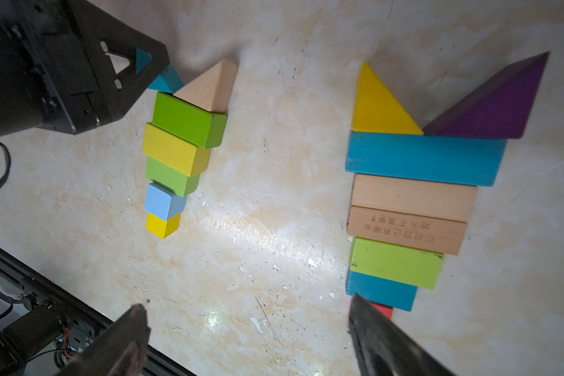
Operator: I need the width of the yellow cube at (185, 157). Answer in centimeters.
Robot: 2.9 cm.
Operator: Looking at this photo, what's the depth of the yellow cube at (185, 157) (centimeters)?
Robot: 20.5 cm.
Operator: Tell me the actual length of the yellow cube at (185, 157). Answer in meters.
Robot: 0.066 m.
